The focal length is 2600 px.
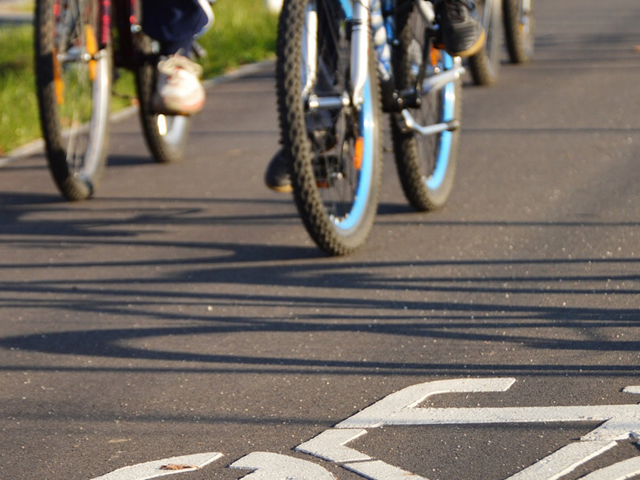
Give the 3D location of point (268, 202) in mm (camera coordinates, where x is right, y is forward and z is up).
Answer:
(-231, 11696, 169)

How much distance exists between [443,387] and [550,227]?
3.32 meters

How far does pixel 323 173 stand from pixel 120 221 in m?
1.97

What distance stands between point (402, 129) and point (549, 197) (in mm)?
1215

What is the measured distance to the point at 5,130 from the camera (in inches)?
589

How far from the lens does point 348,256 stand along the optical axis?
32.0ft

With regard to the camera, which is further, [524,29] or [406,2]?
[524,29]

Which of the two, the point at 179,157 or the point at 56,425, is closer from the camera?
the point at 56,425

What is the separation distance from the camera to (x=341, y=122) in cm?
955

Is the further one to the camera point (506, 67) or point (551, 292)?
point (506, 67)

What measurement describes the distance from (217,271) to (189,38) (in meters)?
2.28

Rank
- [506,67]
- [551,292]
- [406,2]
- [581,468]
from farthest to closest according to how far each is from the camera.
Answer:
[506,67]
[406,2]
[551,292]
[581,468]

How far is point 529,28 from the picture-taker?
19.5 metres

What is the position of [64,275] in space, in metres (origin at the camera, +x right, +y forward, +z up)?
(-0.95, 9.72, -0.13)

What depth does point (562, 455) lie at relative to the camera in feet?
20.0

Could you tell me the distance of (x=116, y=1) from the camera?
12.3 meters

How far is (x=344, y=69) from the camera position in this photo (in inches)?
380

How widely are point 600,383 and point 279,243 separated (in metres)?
3.47

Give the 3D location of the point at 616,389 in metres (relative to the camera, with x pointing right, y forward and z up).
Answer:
(0.79, 6.88, -0.40)

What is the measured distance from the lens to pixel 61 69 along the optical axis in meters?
12.2

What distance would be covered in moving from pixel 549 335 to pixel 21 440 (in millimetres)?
1823

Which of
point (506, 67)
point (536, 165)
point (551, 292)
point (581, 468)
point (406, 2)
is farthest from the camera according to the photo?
point (506, 67)

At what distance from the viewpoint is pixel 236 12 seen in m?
25.0
